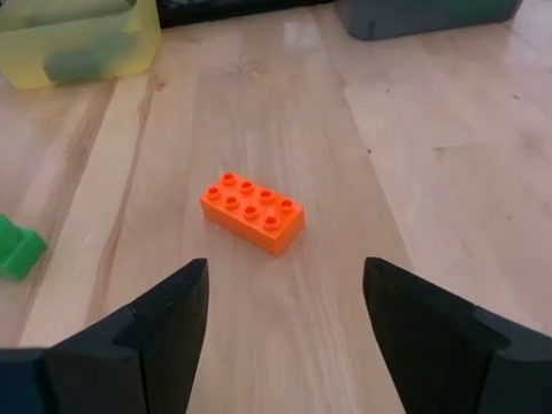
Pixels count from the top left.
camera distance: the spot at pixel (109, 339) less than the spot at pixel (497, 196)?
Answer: Yes
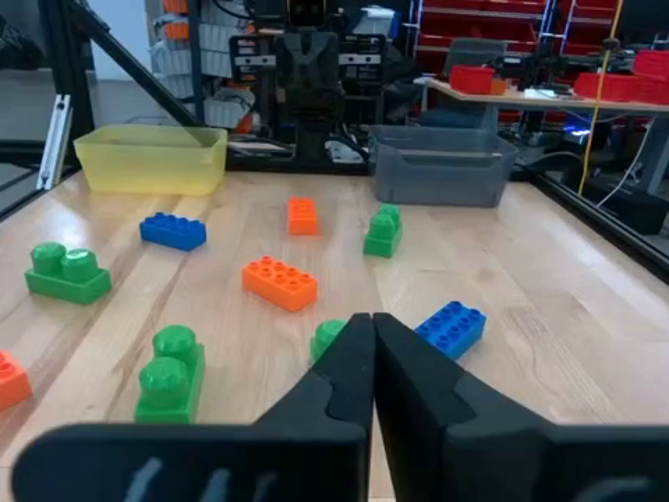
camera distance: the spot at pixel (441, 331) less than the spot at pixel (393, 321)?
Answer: No
